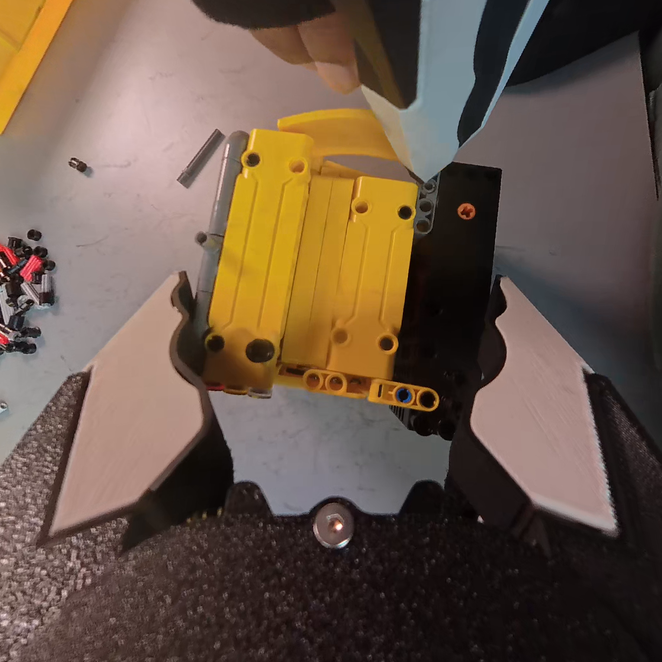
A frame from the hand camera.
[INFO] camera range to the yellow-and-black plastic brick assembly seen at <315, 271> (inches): 4.9
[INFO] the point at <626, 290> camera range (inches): 7.0
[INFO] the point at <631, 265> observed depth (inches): 7.0
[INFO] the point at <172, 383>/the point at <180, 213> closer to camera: point at <172, 383>
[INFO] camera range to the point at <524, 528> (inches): 2.5
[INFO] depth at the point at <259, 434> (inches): 8.4
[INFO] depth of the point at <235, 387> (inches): 4.5
